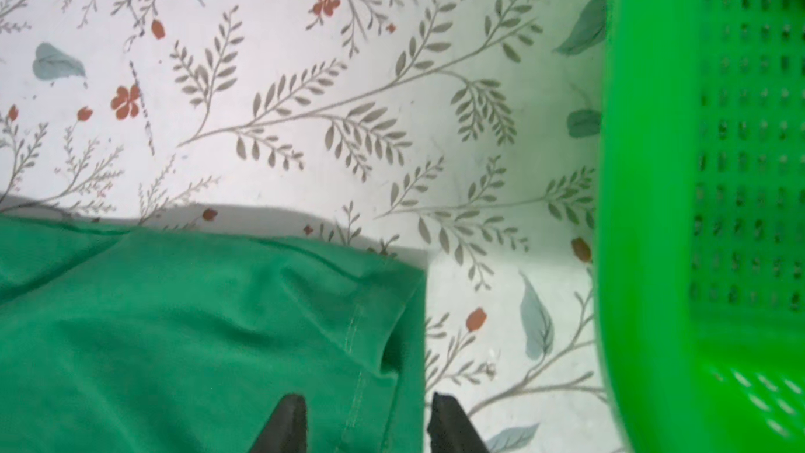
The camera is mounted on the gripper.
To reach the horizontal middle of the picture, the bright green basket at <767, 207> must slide left.
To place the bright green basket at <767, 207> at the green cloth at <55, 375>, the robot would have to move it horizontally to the left in the image.
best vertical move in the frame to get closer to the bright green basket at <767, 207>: up
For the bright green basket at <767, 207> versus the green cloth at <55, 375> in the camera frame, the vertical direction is up.
